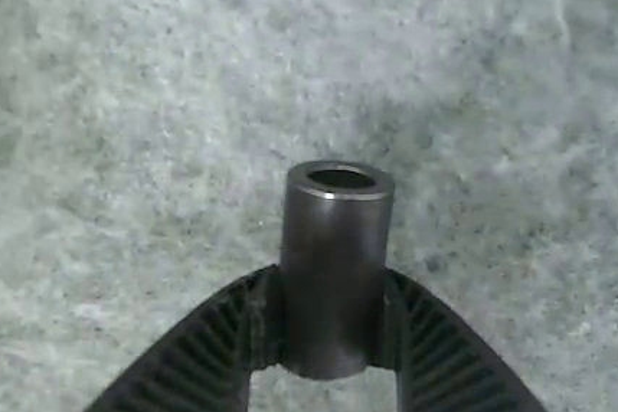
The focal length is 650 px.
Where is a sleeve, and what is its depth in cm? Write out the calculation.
Position in the image: (334, 262)
Opposite edges: (324, 379), (342, 162)
Apparent size = √((342 − 324)² + (379 − 162)²) = 218 px
Physical size ≈ 4.0 cm
Depth = focal length × physical size ÷ apparent size = 650 × 4.0 ÷ 218 = 11.9 cm
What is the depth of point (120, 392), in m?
0.090
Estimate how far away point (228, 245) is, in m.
0.135
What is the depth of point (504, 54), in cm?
13.3
